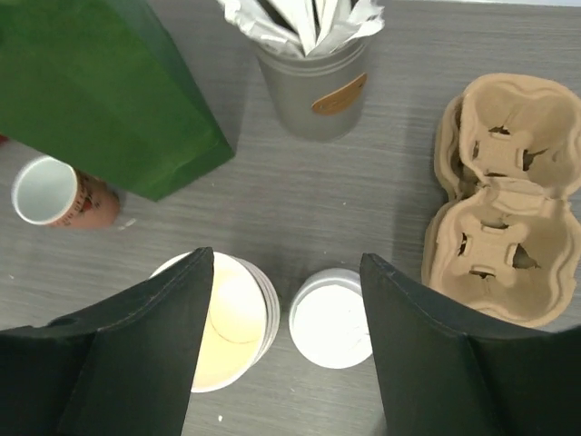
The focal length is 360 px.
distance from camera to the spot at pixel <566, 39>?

Around 15.6 inches.

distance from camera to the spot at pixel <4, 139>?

Around 18.1 inches.

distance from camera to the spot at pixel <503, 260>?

Around 12.3 inches.

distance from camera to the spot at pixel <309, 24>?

Around 11.7 inches.

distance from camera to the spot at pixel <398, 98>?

Around 16.1 inches.

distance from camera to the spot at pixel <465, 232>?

Around 12.4 inches.

